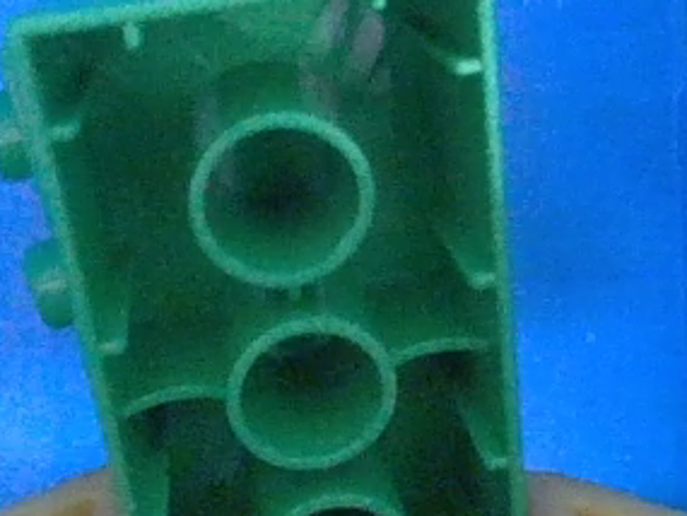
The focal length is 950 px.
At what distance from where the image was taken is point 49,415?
0.125 meters

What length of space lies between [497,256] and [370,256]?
0.019m

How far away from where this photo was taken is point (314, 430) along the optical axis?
0.265 ft

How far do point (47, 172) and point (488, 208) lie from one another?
3.3 cm

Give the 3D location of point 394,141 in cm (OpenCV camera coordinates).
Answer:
(0.5, -1.1, 8.8)

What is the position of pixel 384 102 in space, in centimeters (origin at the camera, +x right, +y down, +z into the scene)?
(0.4, -1.4, 8.7)

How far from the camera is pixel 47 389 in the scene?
0.409 ft

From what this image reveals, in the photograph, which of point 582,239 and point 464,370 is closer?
point 464,370

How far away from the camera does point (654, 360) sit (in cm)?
12.9

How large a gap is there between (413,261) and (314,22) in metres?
0.024

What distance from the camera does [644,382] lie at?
129 millimetres

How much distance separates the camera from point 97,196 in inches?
3.18

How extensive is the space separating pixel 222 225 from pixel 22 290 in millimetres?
58

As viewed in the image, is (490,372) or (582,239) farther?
(582,239)

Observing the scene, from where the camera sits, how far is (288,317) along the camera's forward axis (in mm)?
77

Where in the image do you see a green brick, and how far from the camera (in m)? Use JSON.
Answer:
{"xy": [302, 360], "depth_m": 0.089}

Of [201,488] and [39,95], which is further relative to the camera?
[201,488]

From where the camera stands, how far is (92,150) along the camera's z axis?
80mm
